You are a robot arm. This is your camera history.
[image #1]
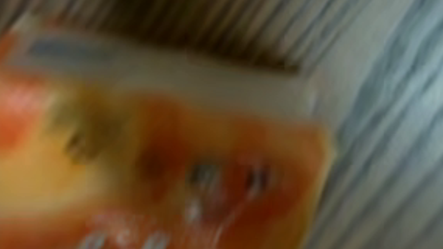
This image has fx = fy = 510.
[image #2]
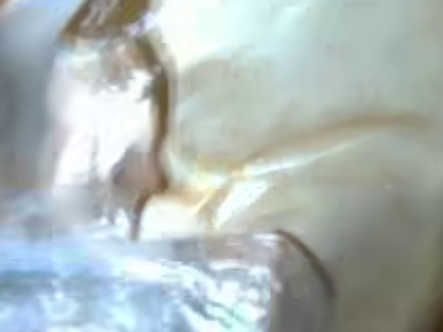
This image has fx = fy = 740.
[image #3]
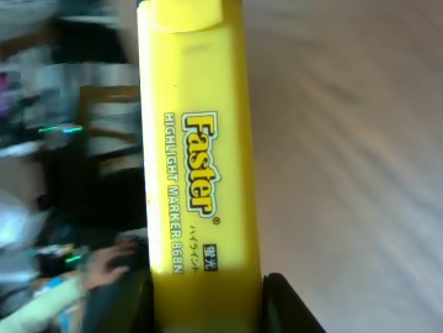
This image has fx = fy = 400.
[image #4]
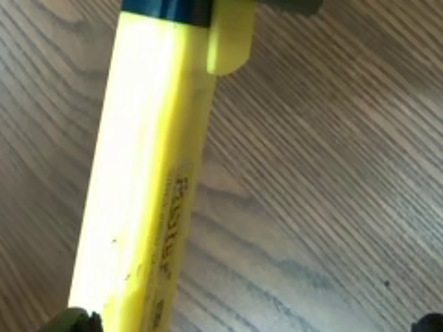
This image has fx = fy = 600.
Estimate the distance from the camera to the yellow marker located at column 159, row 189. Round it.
4 in
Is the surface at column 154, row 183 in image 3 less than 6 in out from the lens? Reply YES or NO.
YES
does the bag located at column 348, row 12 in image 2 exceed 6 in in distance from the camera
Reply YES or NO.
NO
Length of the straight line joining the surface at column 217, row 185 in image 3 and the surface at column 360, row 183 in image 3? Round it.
7 in
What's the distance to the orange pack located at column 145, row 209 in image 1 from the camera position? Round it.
3 in
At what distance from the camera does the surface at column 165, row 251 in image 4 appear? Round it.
5 in
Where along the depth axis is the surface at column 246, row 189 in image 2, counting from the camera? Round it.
4 in
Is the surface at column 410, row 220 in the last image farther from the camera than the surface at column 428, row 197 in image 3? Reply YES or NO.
YES
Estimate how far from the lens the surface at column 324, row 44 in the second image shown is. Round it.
4 in
